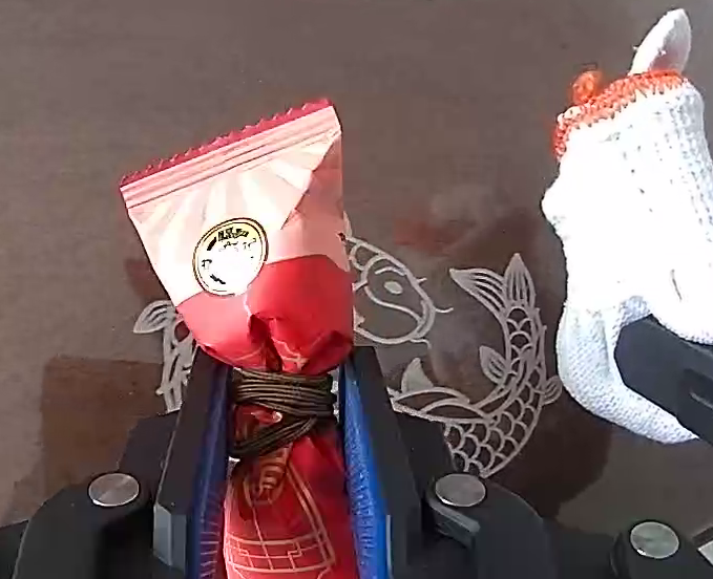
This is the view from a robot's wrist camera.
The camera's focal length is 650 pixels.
distance from the spot at pixel <583, 65> to the red snack packet at <267, 252> (cm): 16.3
depth difference (the spot at pixel <465, 424> farther than the glove at <650, 231>) (cm): 4.2
depth to the red snack packet at <267, 252> (cm): 10.5
